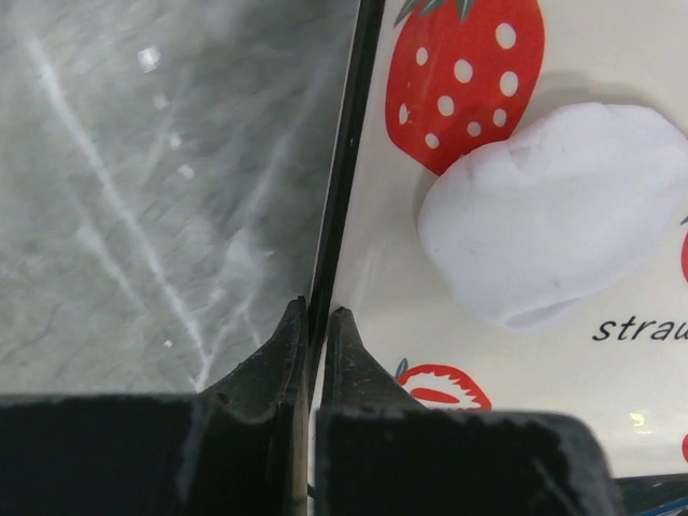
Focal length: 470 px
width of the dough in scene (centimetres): 8.0
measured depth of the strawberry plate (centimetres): 20.0
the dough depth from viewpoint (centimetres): 14.0
